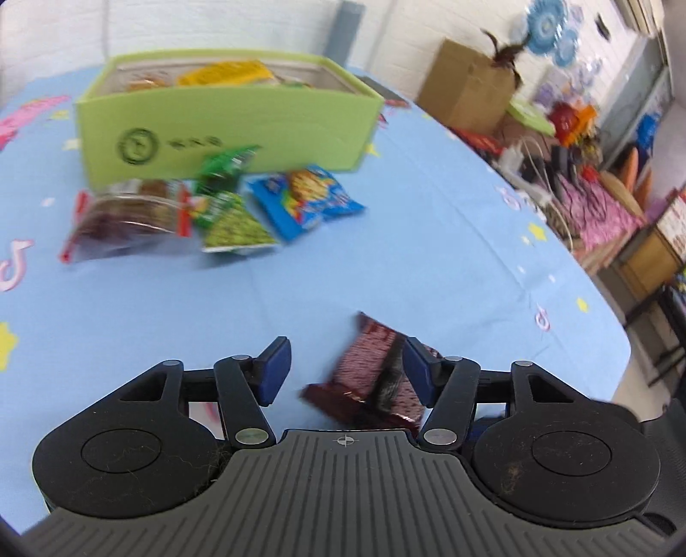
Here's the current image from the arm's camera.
Of the spot at (311, 82) and the spot at (489, 106), the one in front from the camera's view is the spot at (311, 82).
The camera is separated from the spot at (296, 331) by 20.1 cm.
Comparing the spot at (266, 43) and the spot at (174, 173), the more distant object is the spot at (266, 43).
The spot at (419, 127) sits 52.9 cm from the camera.
The camera is separated from the spot at (438, 85) by 81.6 cm.
